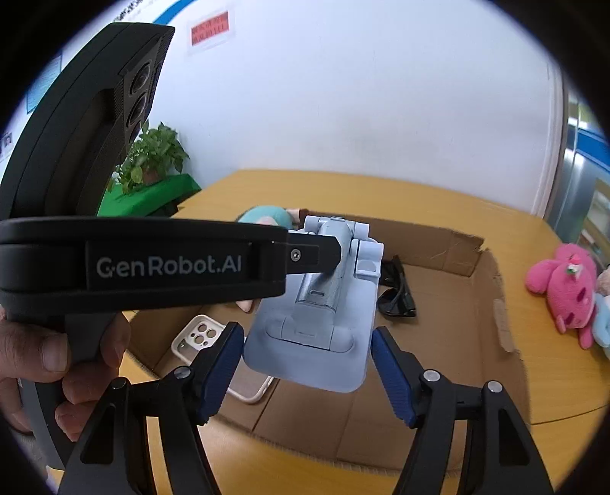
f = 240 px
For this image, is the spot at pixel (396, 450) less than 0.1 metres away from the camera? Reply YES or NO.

NO.

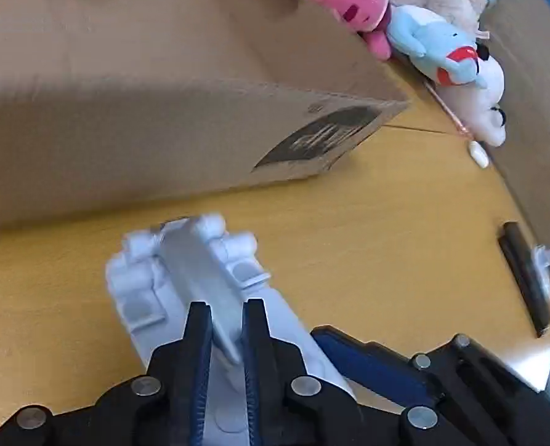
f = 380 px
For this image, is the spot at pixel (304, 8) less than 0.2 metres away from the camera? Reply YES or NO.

NO.

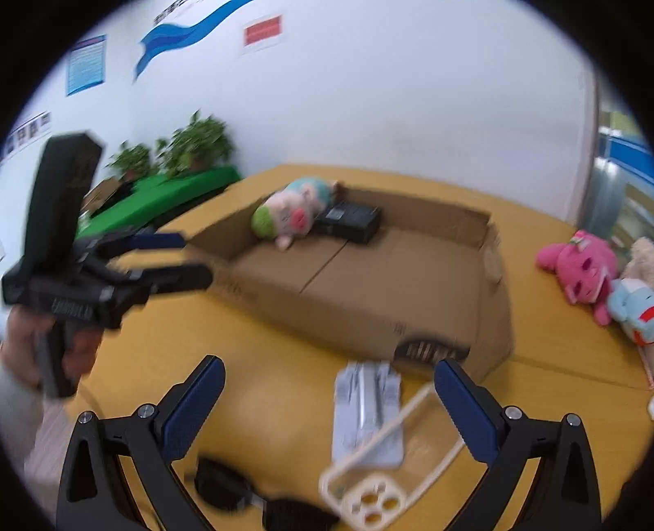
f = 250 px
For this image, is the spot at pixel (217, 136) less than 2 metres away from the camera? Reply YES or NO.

YES.

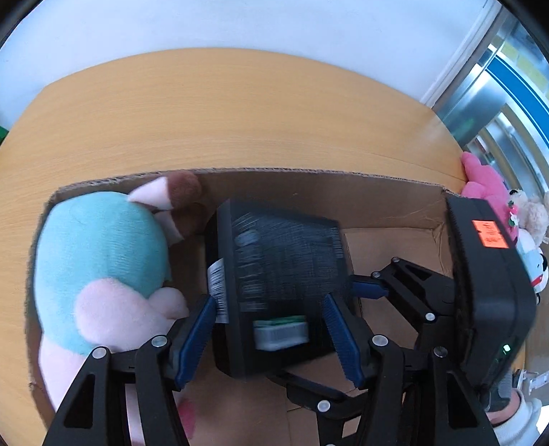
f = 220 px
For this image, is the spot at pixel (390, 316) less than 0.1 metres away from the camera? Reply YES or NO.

NO.

